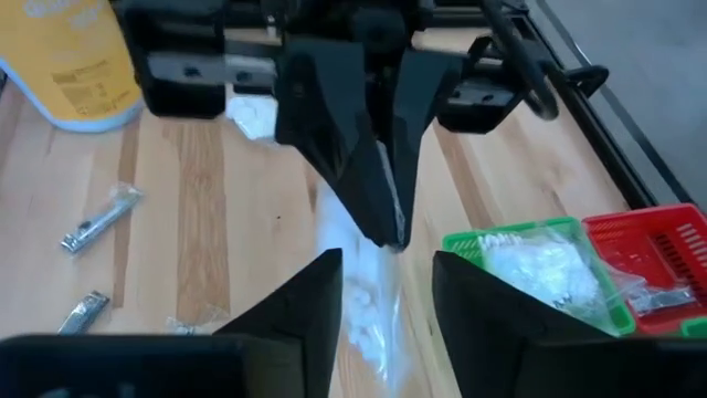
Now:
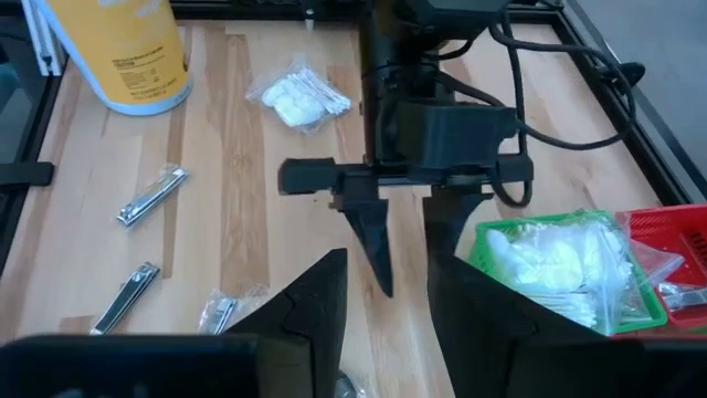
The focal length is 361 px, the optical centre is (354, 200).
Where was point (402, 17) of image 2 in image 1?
moved
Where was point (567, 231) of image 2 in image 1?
[531, 241]
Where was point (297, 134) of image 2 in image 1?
[260, 148]
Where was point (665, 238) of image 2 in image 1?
[632, 241]
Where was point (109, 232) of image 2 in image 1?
[53, 259]
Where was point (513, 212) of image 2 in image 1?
[482, 220]
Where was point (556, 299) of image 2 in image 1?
hidden
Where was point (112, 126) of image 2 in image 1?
[57, 145]
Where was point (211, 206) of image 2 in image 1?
[167, 227]
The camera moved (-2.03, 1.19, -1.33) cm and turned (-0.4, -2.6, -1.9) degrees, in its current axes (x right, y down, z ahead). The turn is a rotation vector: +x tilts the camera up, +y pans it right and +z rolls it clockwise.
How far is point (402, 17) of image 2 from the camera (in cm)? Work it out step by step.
In image 1: it moved, so can't triangulate
Depth by eye ~ 19.7 cm
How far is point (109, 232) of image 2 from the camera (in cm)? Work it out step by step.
In image 1: (53, 259)
Lens distortion: small
With the camera's turn undone = (53, 259) rotated by (0.4, 2.6, 1.9) degrees = (78, 245)
Shift in x = 78 - 109 = -31 px
Pixels from centre = 78 - 354 = -276 px
Depth = (focal length * move right - pixels from centre * move ahead) / shift = (361 * (-2.03) - (-276) * (-1.33)) / (-31) = (-732.83 - 367.08) / (-31) = -1099.91 / (-31) = 35.5 cm
